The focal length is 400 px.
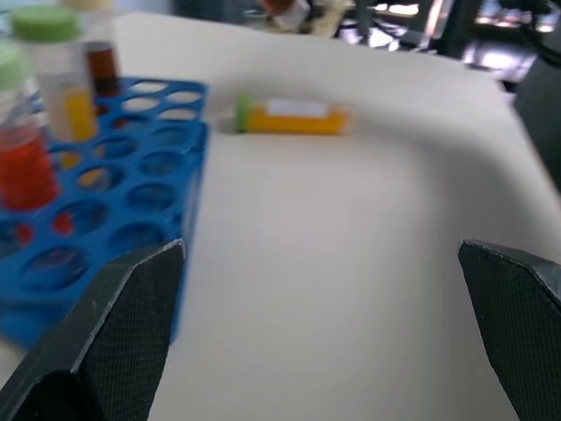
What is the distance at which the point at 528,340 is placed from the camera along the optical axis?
70mm

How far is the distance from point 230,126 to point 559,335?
34.6cm

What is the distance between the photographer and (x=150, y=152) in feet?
0.823

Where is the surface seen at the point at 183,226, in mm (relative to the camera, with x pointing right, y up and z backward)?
(-53, -9, -217)

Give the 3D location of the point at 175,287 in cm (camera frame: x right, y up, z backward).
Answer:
(-2.4, -1.8, -9.0)

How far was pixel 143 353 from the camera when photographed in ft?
0.240

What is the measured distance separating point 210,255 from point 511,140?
353 mm

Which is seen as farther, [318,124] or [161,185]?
[318,124]

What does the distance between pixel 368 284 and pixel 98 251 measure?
0.484 ft

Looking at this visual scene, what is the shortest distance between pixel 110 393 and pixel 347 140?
1.128 ft

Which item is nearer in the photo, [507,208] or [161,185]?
[161,185]

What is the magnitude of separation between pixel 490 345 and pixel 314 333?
12.6 cm

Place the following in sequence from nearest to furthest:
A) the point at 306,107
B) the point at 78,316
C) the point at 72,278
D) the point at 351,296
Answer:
the point at 78,316 < the point at 72,278 < the point at 351,296 < the point at 306,107

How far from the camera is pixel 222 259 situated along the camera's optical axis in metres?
0.240

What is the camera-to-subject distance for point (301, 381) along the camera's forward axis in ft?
0.592

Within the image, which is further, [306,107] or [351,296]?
[306,107]

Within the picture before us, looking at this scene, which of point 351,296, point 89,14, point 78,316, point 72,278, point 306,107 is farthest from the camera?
point 306,107

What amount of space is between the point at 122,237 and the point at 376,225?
0.551 ft

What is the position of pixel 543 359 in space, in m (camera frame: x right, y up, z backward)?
(0.046, -0.026, -0.066)

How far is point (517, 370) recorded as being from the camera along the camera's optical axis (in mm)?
74

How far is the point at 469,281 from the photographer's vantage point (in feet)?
0.308

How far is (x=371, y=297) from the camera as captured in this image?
0.735 ft

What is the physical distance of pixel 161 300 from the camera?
82mm
